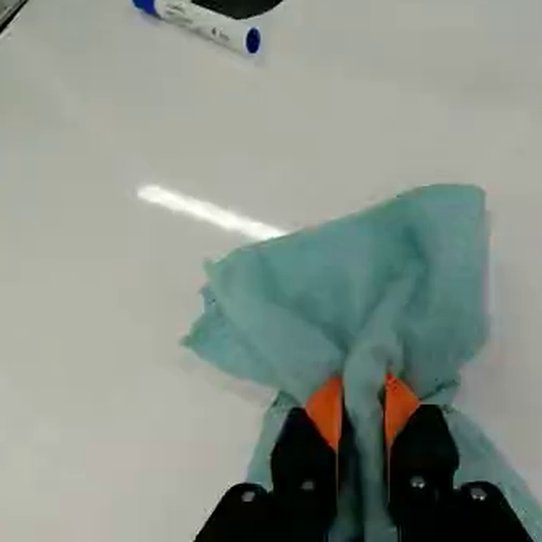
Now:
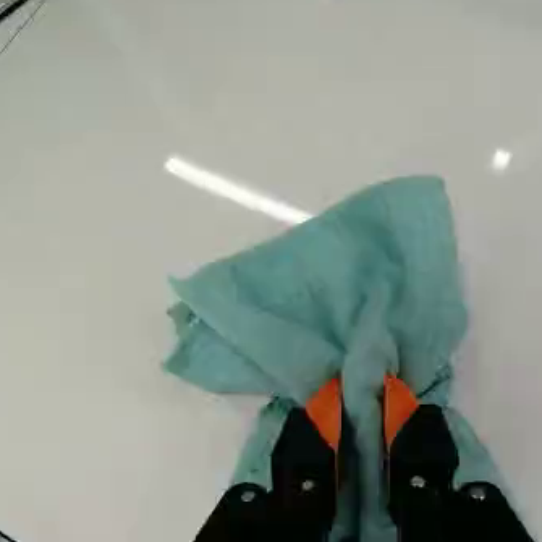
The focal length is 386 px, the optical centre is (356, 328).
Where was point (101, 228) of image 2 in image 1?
[10, 335]
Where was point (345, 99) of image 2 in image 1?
[264, 180]
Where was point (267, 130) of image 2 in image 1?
[184, 218]
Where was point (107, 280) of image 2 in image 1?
[16, 393]
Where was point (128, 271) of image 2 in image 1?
[38, 381]
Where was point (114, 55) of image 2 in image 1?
[28, 142]
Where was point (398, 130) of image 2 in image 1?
[319, 212]
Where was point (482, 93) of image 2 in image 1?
[405, 167]
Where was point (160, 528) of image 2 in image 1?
out of view
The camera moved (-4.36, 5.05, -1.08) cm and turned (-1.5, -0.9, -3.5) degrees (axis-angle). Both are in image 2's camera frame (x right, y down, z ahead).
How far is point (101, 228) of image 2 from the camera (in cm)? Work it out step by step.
Match in image 1: (10, 335)
Lens distortion: small
With the camera's turn undone = (10, 335) rotated by (1.5, 0.9, 3.5) degrees = (21, 304)
Parallax in x = 21 - 101 = -80 px
Pixels from centre = 21 - 356 = -335 px
Depth = (focal length × move right - pixels from centre × move ahead) / parallax = (386 × (-4.36) - (-335) × (-1.08)) / (-80) = (-1682.96 - 361.8) / (-80) = -2044.76 / (-80) = 25.6 cm
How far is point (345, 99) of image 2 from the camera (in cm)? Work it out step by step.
Match in image 1: (264, 180)
Lens distortion: small
With the camera's turn undone = (264, 180) rotated by (1.5, 0.9, 3.5) degrees = (279, 164)
Parallax in x = 279 - 345 = -66 px
Pixels from centre = 279 - 356 = -77 px
Depth = (focal length × move right - pixels from centre × move ahead) / parallax = (386 × (-4.36) - (-77) × (-1.08)) / (-66) = (-1682.96 - 83.16) / (-66) = -1766.12 / (-66) = 26.8 cm
